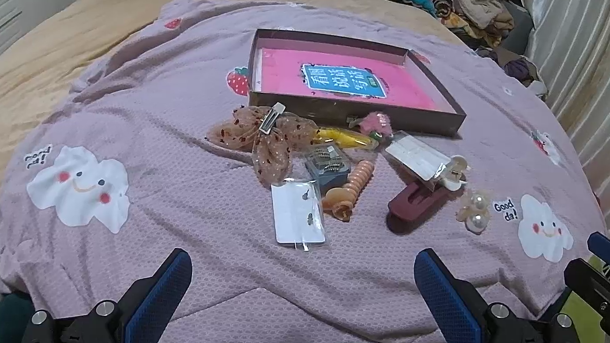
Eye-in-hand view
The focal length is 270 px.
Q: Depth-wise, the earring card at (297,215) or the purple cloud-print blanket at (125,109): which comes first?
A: earring card
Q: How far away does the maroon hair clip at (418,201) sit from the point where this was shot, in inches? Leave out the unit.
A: 10.0
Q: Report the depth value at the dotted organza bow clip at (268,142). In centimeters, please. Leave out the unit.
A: 25.2
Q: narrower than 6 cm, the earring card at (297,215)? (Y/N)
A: Y.
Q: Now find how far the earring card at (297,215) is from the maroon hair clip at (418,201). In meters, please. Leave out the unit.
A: 0.124
